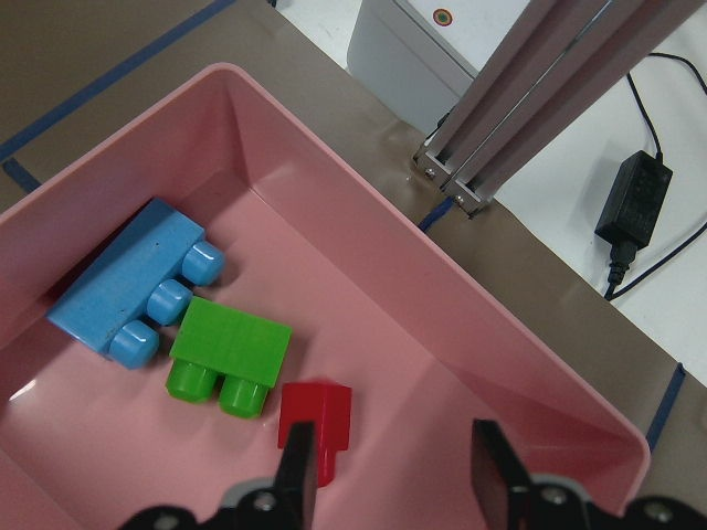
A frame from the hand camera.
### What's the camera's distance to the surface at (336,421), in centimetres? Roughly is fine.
31 centimeters

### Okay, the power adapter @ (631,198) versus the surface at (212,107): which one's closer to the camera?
The surface at (212,107)

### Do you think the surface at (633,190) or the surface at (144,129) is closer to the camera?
The surface at (144,129)

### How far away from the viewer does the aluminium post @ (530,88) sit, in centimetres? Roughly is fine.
30 centimeters

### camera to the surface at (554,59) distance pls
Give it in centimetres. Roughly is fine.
27 centimeters

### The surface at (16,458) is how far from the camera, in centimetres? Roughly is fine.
29 centimeters

